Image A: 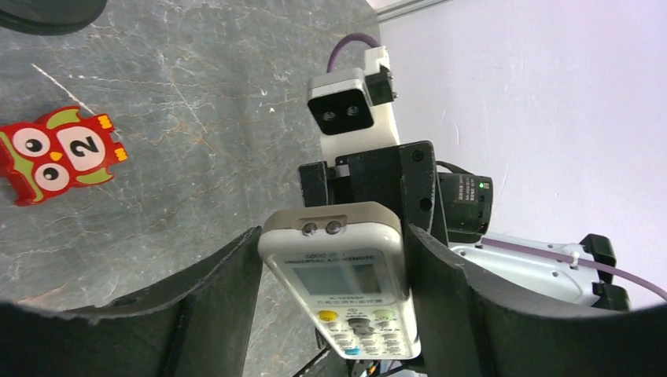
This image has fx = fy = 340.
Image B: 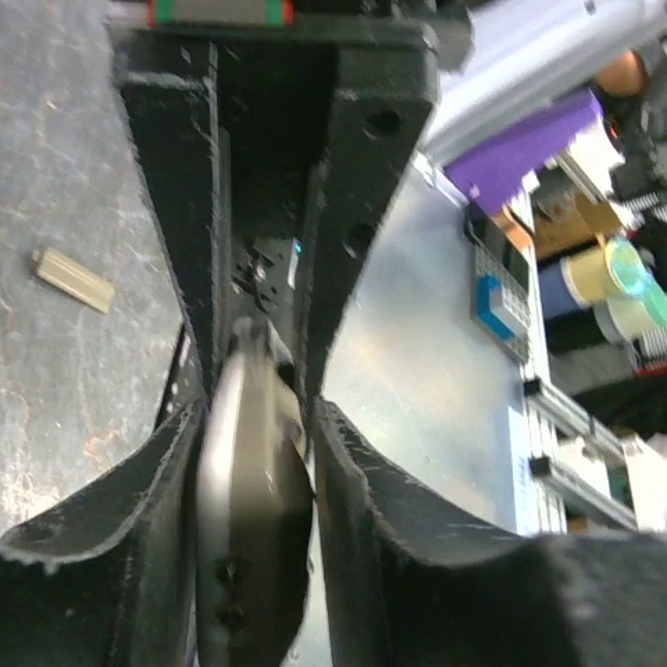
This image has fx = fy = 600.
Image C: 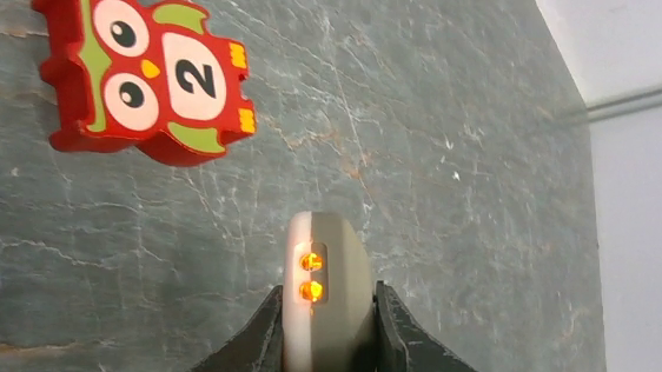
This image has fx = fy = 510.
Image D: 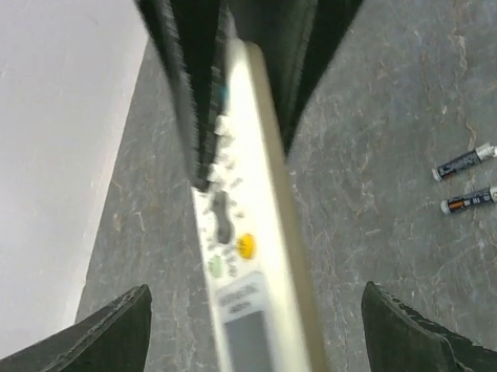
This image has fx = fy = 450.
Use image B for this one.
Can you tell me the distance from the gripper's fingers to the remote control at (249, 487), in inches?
1.8
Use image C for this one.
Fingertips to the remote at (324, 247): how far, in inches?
1.3
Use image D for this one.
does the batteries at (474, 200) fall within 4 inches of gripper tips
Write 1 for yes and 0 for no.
0
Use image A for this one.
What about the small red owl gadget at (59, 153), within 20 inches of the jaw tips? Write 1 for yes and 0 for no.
1
